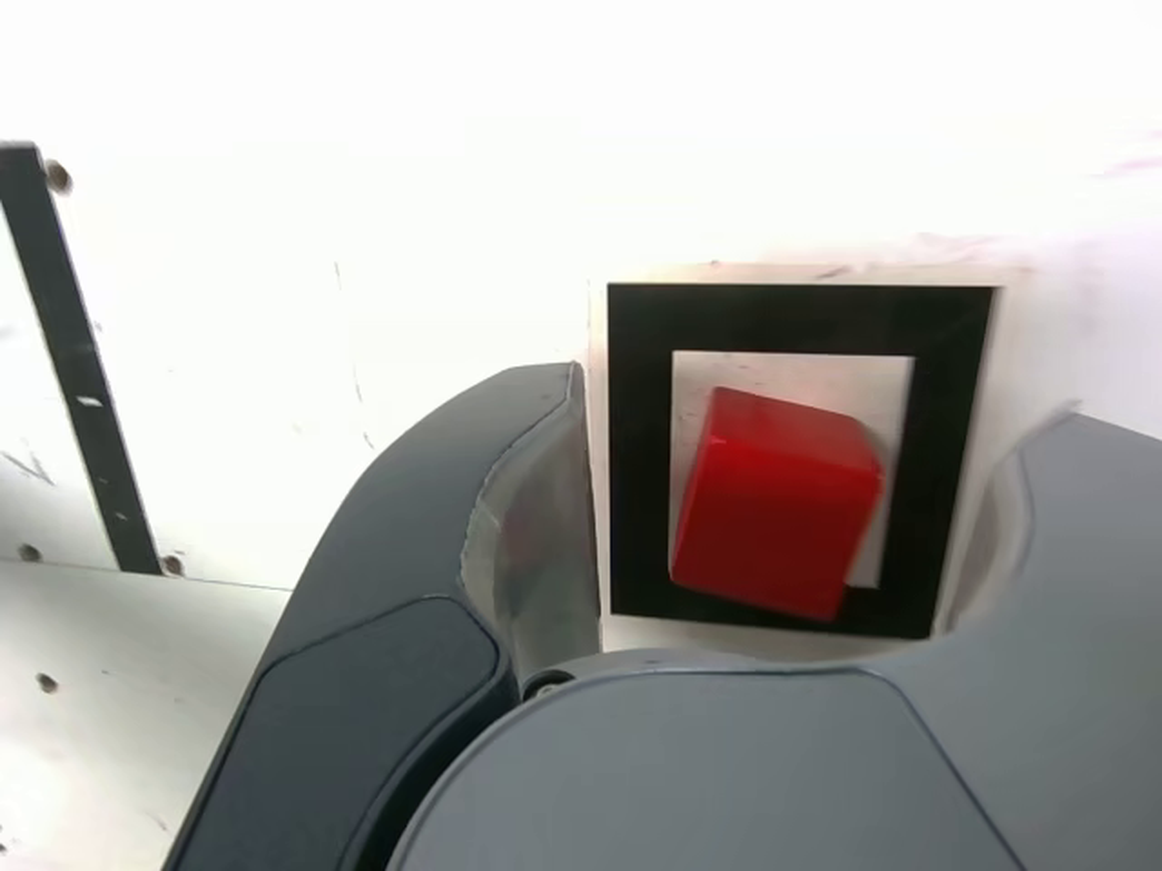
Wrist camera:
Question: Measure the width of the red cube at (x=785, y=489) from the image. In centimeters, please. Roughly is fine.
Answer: Approximately 4 cm.

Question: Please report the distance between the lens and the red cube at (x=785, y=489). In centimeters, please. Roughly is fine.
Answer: Approximately 17 cm.

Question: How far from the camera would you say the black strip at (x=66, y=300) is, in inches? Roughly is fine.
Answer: Approximately 9 in.

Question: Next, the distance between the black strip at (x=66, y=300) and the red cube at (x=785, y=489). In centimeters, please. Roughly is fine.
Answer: Approximately 23 cm.

